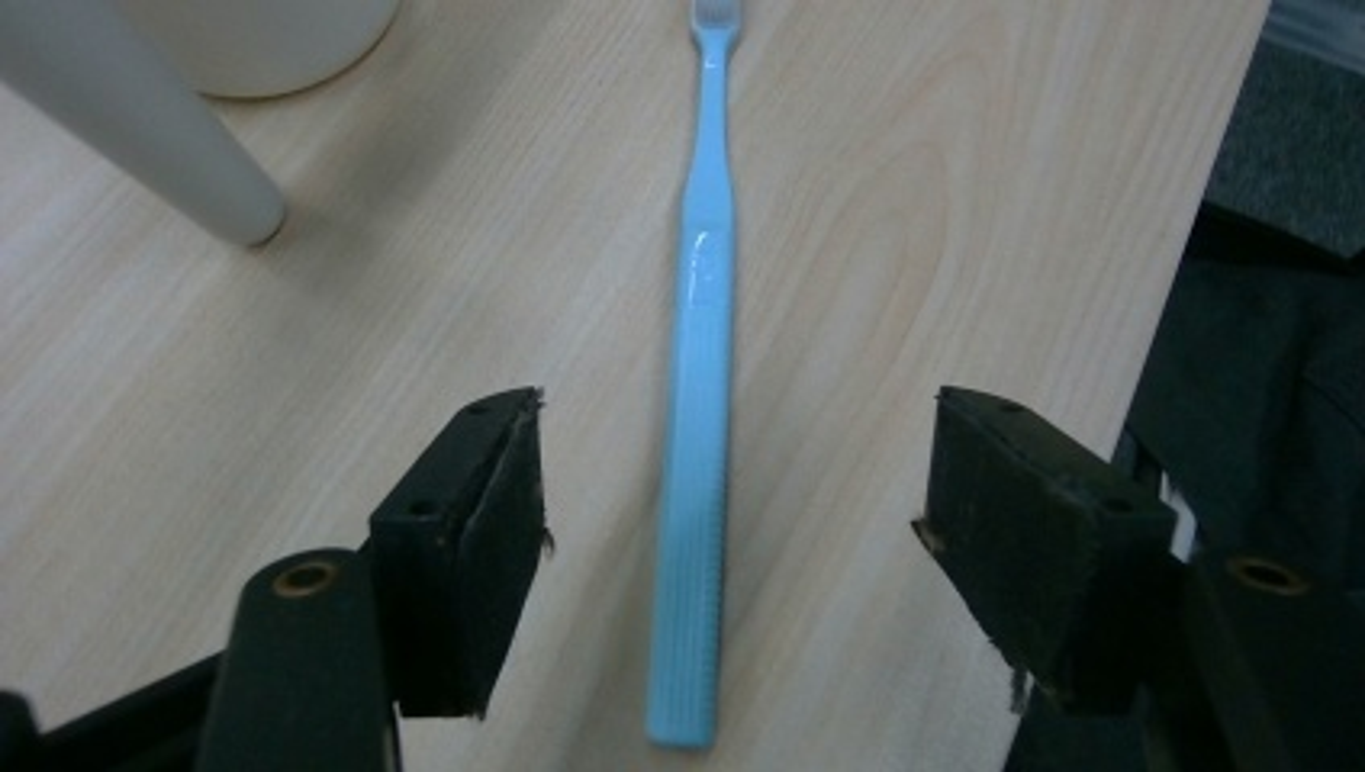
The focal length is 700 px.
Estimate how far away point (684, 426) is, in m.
0.14
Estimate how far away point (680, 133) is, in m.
0.17
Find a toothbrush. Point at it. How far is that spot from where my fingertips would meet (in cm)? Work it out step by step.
Where the fingertips would meet: at (742, 432), depth ≈ 11.4 cm
Toothbrush: at (693, 468), depth ≈ 13.9 cm
Forward = object depth − fingertip depth = 13.9 − 11.4 = 2.5 cm
Right of the fingertips ≈ -0.7 cm
Down from the fingertips ≈ 0.9 cm
Total distance = √(forward² + right² + down²) = √(2.5² + (-0.7)² + 0.9²) = 2.7 cm
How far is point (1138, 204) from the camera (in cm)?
16.4
